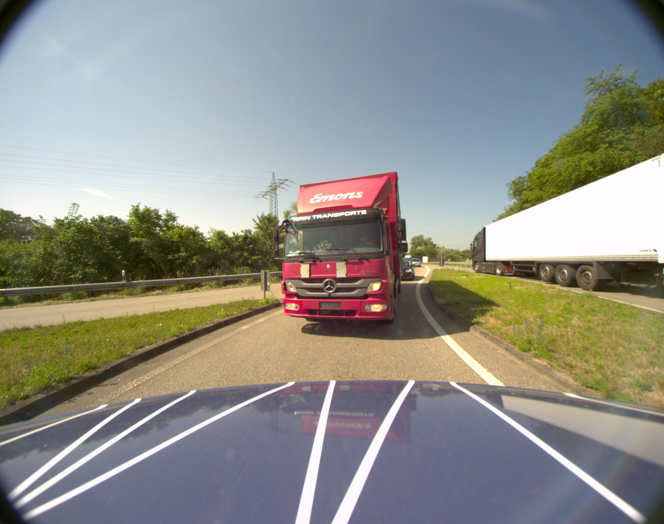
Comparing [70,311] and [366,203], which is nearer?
[366,203]

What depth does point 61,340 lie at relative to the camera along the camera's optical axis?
16.9 feet

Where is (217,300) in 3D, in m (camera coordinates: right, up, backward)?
(-5.21, -1.60, -10.47)

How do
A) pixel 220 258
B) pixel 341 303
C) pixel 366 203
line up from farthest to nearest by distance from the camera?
pixel 220 258, pixel 366 203, pixel 341 303

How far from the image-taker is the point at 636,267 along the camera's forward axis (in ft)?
23.6

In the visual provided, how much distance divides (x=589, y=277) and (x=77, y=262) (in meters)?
28.1

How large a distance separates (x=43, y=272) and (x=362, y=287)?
2206cm

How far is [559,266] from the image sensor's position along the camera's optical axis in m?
10.6

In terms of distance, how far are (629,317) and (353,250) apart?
5856mm

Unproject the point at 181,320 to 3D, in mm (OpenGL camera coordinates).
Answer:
(-4216, -1550, -6469)

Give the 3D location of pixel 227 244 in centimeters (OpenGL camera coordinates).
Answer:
(-962, 180, -2112)

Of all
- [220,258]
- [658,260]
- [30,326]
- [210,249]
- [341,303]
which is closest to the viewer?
[341,303]

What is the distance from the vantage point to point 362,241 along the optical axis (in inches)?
205

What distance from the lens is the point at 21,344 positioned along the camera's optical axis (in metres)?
4.83

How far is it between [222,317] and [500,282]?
40.2 feet

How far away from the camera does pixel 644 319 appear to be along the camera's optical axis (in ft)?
16.3

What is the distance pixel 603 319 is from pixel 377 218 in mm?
5479

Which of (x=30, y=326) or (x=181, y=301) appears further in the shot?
(x=181, y=301)

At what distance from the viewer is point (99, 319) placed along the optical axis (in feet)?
24.5

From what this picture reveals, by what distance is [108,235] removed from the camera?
53.5 ft

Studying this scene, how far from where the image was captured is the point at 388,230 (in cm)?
554

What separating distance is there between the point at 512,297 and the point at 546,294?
1750mm

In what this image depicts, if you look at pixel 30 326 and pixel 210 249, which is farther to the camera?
pixel 210 249
